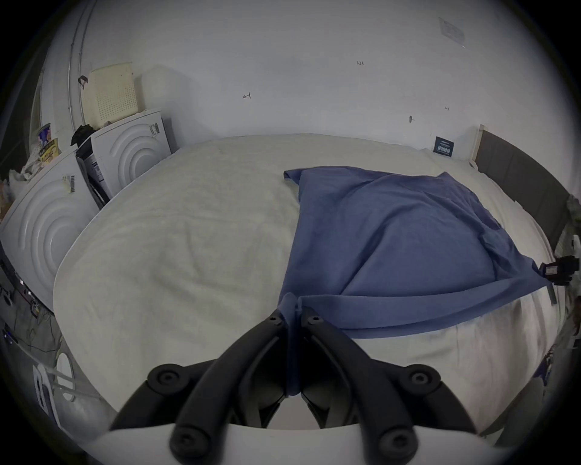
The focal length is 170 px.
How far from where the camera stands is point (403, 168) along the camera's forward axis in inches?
19.12

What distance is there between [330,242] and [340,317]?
0.092 m

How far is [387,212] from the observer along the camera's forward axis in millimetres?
228

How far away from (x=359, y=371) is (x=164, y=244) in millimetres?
342

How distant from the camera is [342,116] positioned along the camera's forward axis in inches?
32.10

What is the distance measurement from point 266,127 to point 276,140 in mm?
291

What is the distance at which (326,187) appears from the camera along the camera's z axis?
26.7 cm

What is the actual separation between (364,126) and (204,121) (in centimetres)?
102.4

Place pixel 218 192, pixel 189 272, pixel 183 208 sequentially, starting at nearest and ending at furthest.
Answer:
pixel 189 272 → pixel 183 208 → pixel 218 192

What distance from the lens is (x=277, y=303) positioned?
19.2 cm

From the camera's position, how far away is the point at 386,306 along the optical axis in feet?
0.466

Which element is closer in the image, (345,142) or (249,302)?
(249,302)

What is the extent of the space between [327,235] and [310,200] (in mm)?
68

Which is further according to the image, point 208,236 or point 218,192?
point 218,192

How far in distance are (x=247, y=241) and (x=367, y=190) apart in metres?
0.208

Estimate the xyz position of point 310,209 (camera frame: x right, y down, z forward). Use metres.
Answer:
(0.028, -0.033, 0.236)

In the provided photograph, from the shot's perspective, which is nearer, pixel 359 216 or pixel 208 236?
pixel 359 216

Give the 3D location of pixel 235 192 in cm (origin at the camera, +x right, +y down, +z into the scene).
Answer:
(-12.6, -9.3, 37.4)

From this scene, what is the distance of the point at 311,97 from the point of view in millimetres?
768

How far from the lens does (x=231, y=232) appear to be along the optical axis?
11.05 inches

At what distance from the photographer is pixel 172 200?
1.227ft

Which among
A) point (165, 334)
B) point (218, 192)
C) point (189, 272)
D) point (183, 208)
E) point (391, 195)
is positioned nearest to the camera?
point (165, 334)

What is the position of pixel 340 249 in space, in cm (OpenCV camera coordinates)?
(5.9, 2.0, 20.1)
